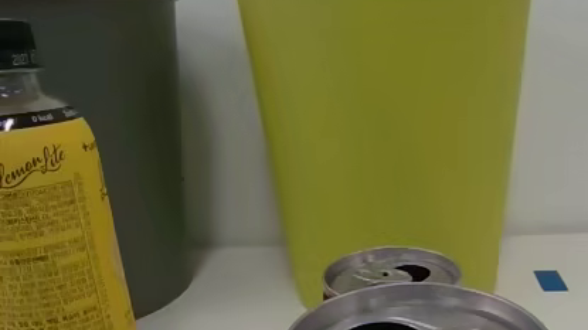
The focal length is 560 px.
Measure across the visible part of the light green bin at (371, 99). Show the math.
True span ≈ 16.3 cm
Edges: (267, 136), (515, 114)
Apparent span = √((515 - 267)² + (136 - 114)²) = 249 px
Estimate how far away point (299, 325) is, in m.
0.117
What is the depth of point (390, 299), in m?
0.128
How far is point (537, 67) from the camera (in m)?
0.470
